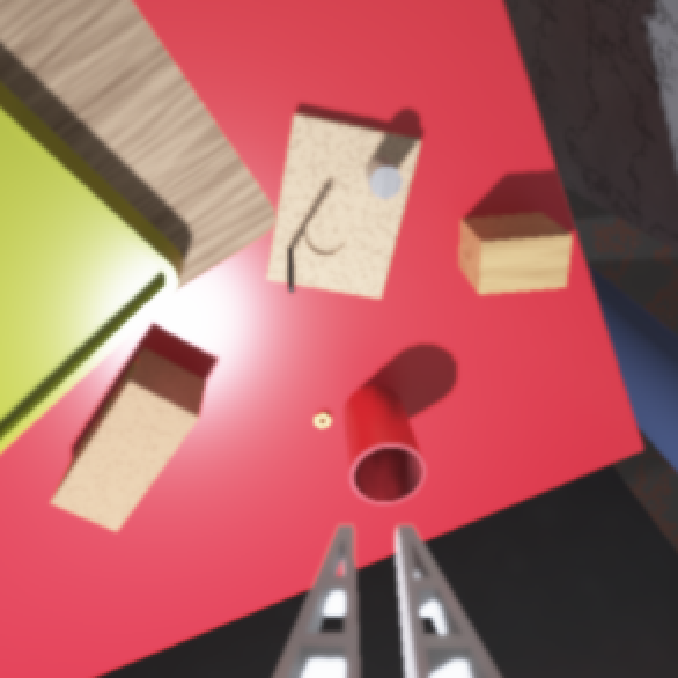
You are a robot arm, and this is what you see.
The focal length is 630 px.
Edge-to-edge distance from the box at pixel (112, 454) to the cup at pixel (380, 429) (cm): 9.3 centimetres
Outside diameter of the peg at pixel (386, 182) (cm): 1.7 centimetres
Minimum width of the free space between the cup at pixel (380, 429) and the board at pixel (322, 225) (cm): 6.7 centimetres
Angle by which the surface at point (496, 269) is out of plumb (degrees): 90°
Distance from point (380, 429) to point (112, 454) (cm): 16.7 centimetres
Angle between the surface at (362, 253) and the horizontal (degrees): 0°
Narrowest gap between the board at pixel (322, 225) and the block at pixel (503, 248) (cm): 3.8 centimetres
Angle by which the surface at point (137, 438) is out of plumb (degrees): 90°
